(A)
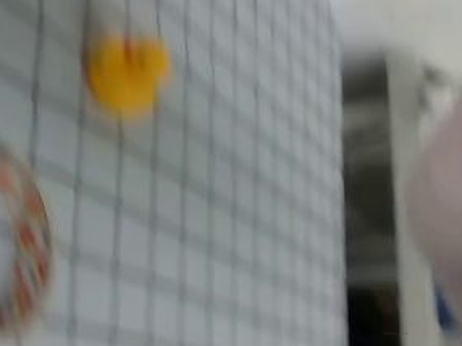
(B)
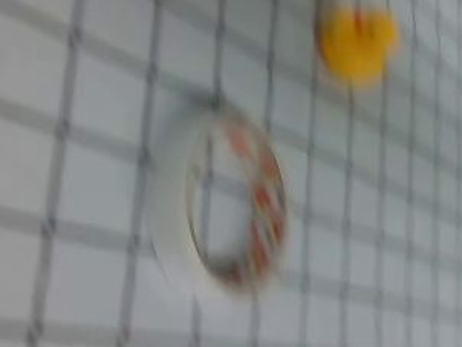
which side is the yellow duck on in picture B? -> right
